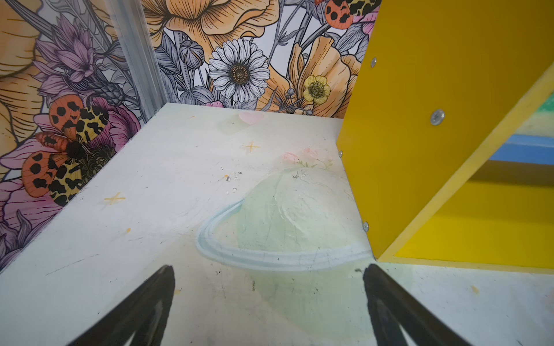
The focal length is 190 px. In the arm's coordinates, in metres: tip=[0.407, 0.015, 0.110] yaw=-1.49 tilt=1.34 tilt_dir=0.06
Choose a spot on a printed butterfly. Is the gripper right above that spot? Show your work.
Printed butterfly: pixel (50, 171)
Spot straight below the gripper: (262, 333)
Gap right in the image ≈ -0.281 m
Gap up in the image ≈ 0.157 m
Image right, in the arm's axes = (cos(yaw), sin(yaw)) = (cos(-1.49), sin(-1.49)) = (0.081, -0.997)
Image up, in the arm's axes = (-sin(yaw), cos(yaw)) = (0.997, 0.081)
Move = gap right × image right + gap up × image up = -0.281 × (0.081, -0.997) + 0.157 × (0.997, 0.081) = (0.134, 0.293) m
Goal = tip + move = (0.407, 0.015) + (0.134, 0.293) = (0.541, 0.308) m
Length of the move = √(0.134² + 0.293²) = 0.322 m
Lined up (within 0.02 m)? 0.322 ≥ 0.02, so no
